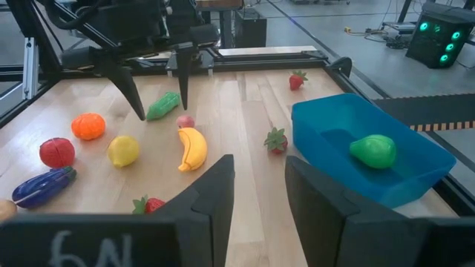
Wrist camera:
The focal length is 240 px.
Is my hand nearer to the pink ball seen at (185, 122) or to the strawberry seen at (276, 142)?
The strawberry is nearer.
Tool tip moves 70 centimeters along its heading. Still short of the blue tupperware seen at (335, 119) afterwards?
No
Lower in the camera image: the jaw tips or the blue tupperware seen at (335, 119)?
In the camera image, the jaw tips appear lower than the blue tupperware seen at (335, 119).
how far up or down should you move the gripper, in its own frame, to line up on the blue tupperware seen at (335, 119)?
It's 7.4 centimeters down.
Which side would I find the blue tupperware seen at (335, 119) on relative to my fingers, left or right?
The blue tupperware seen at (335, 119)? right.
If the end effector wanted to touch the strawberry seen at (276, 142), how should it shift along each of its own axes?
The gripper should go 5.2 centimeters right, 9.3 centimeters down and 25.8 centimeters forward.
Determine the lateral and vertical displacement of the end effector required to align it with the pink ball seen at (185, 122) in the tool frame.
To line the gripper up with the pink ball seen at (185, 122) in its own frame, it should move 10.2 centimeters left and 7.8 centimeters down.
